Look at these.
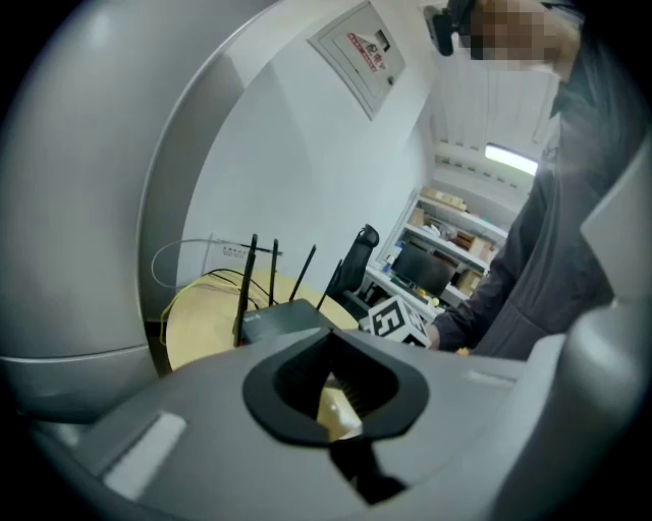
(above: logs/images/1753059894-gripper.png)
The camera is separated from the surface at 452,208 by 4.6 ft.
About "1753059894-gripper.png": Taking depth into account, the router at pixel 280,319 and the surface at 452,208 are 6.5 ft apart.
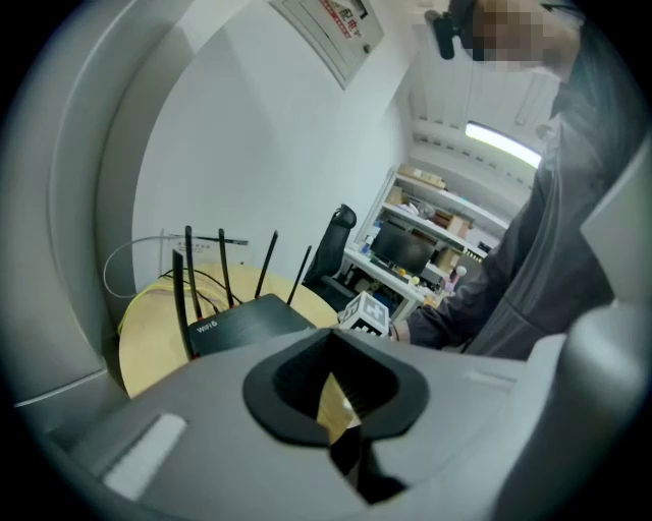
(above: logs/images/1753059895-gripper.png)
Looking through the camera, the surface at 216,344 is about 0.7 ft away.
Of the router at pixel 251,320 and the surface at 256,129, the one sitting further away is the surface at 256,129.
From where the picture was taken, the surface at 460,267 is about 3.7 ft away.
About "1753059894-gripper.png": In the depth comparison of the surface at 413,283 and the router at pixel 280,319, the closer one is the router at pixel 280,319.
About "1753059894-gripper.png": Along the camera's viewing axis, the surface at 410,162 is 4.5 ft out.
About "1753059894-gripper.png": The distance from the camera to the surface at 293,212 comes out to 2.0 ft.
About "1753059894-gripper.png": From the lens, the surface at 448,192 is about 6.5 ft away.
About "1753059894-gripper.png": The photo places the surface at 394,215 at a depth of 5.6 ft.
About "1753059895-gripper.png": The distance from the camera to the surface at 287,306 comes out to 1.3 ft.
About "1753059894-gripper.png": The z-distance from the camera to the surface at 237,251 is 1.7 ft.
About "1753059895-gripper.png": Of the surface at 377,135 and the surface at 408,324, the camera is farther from the surface at 377,135.
